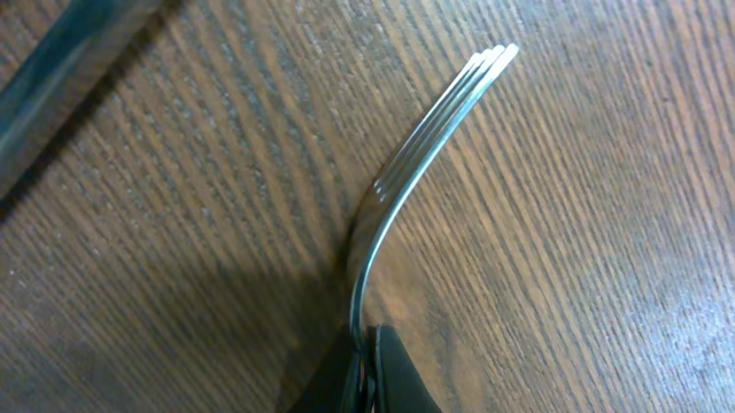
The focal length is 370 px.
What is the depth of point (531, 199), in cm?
9.2
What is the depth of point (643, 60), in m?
0.084
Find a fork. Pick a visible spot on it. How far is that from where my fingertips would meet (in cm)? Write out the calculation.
Where the fingertips would meet: pixel (363, 341), depth ≈ 9.5 cm
Fork: pixel (399, 176), depth ≈ 8.8 cm
Forward = object depth - fingertip depth = 8.8 - 9.5 = -0.7 cm
Right of the fingertips ≈ 0.8 cm
Down from the fingertips ≈ -4.2 cm
Distance = √(forward² + right² + down²) = √((-0.7)² + 0.8² + (-4.2)²) = 4.3 cm
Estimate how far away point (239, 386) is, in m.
0.104
